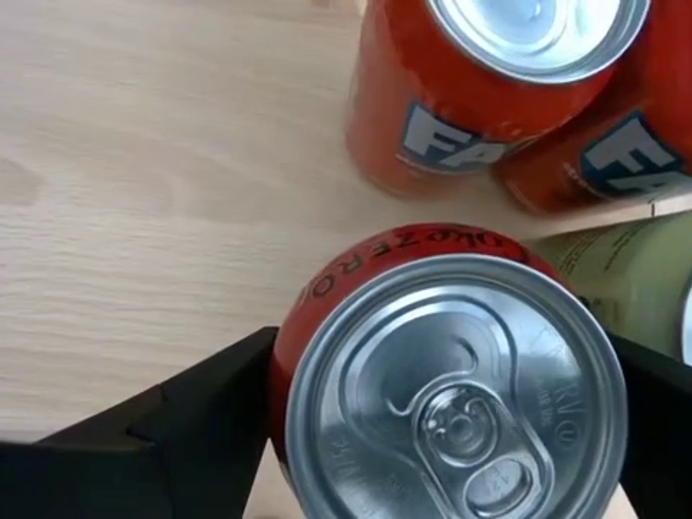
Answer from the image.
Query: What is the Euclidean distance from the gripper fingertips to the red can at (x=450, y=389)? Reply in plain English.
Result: 3.3 centimetres in a straight line.
